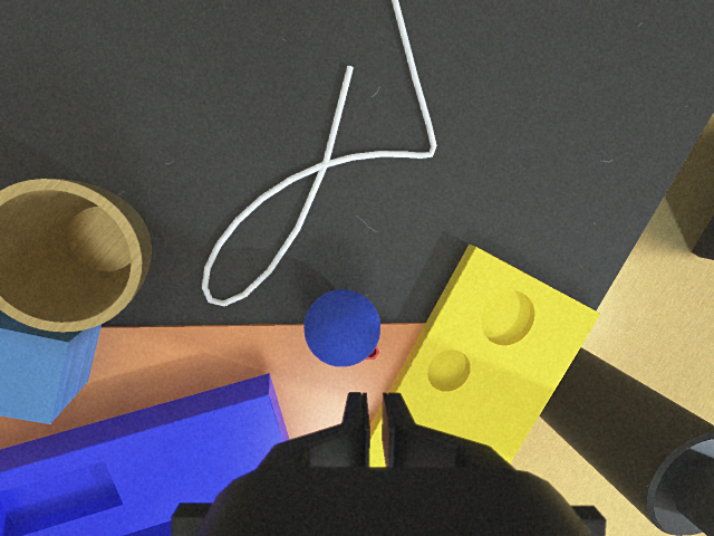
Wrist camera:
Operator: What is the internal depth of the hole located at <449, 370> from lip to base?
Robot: 7 millimeters.
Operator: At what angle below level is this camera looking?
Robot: 73 degrees.
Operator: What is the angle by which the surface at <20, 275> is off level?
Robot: 81 degrees.
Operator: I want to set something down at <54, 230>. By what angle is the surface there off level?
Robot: 70 degrees.
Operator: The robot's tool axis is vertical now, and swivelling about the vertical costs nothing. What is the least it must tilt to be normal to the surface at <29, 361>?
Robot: 0 degrees.
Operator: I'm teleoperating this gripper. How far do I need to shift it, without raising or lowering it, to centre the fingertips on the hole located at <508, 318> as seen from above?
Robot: 108 millimeters.
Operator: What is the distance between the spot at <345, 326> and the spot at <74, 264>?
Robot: 145 millimeters.
